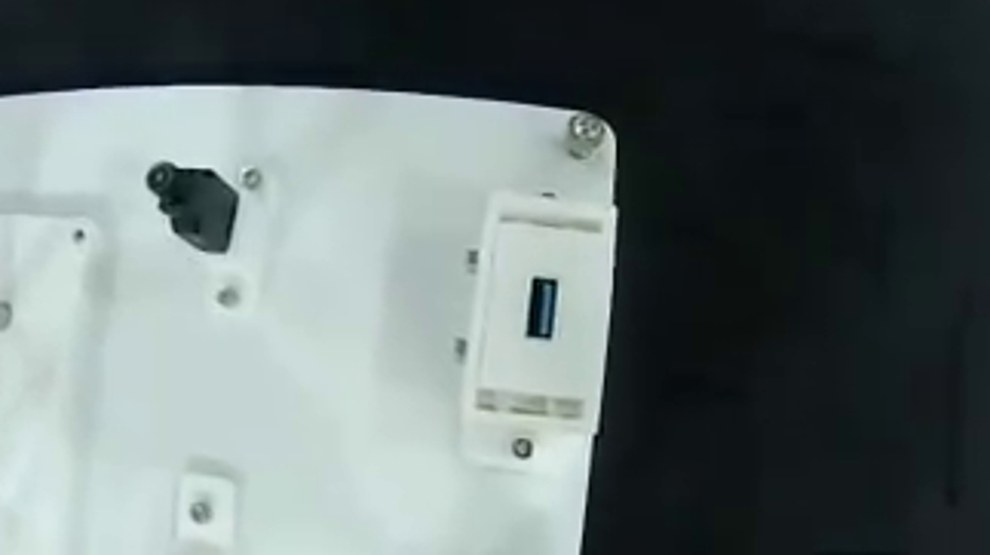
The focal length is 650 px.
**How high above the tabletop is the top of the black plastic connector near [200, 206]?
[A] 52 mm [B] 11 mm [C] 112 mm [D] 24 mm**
A

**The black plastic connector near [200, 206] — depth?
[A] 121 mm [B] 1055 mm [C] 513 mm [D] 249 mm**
A

